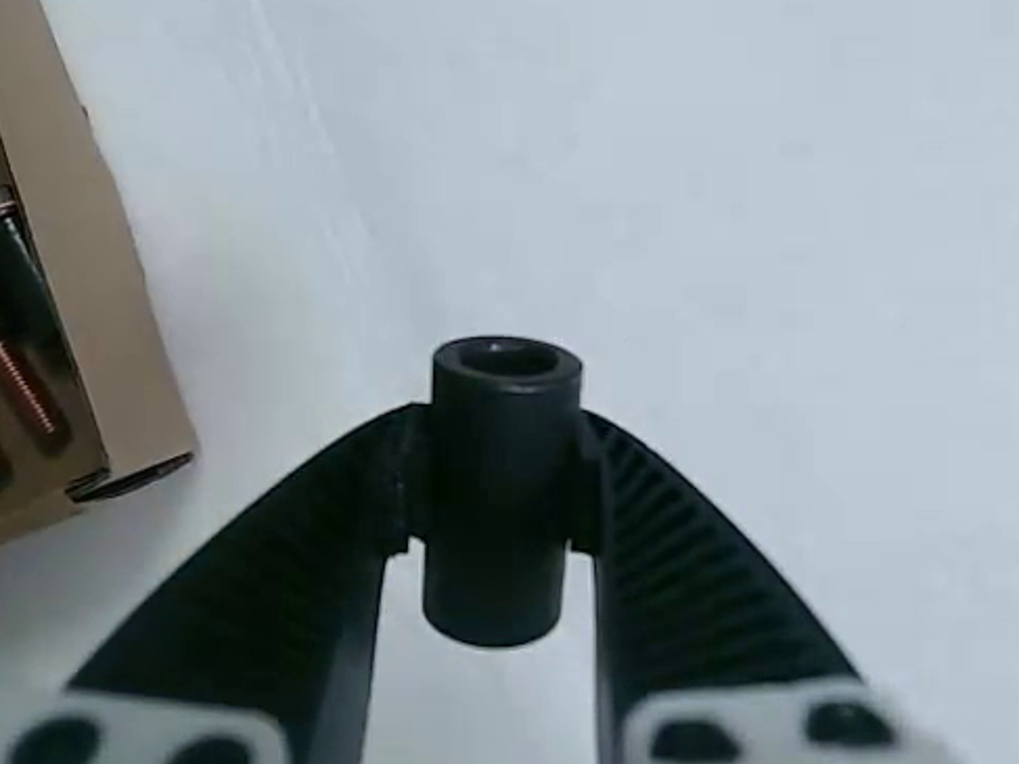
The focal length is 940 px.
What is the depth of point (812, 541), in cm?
24.8
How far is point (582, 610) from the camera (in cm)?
25.0
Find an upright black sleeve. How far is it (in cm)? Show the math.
Pixel: (503, 480)
Opposite edges: (506, 644), (520, 337)
Size in the image = √((520 − 506)² + (644 − 337)²) = 307 px
Actual size ≈ 4.4 cm
Distance = focal length × actual size / size in the image = 940 × 4.4 / 307 = 13.5 cm
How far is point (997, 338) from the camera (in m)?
0.248
